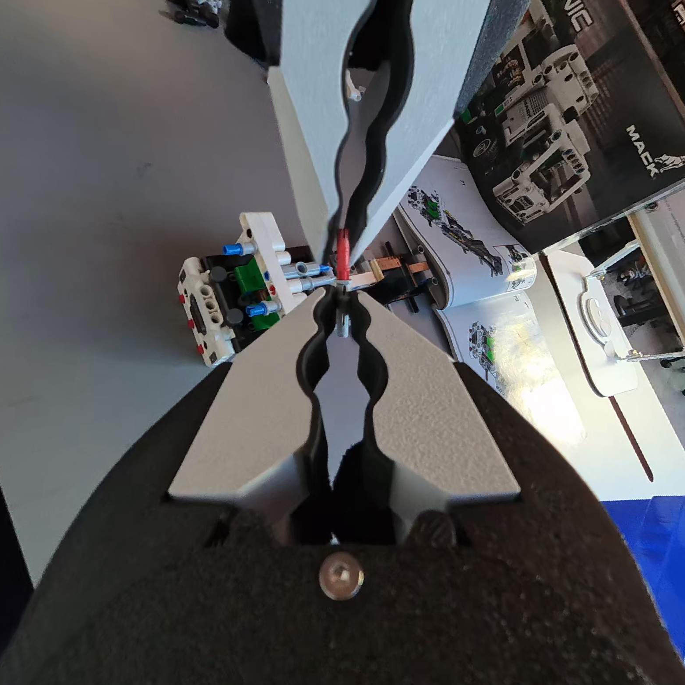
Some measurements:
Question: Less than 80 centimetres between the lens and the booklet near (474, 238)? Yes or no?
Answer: yes

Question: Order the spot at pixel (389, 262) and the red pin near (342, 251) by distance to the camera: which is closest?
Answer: That would be the red pin near (342, 251).

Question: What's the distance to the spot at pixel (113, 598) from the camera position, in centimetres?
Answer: Roughly 5.3 centimetres.

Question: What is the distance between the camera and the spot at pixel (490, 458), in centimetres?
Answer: The camera is 7.0 centimetres from the spot at pixel (490, 458).

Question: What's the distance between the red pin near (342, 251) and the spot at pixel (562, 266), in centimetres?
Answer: Roughly 52.4 centimetres in a straight line.

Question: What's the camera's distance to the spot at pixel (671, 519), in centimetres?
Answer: It's about 31.4 centimetres away.

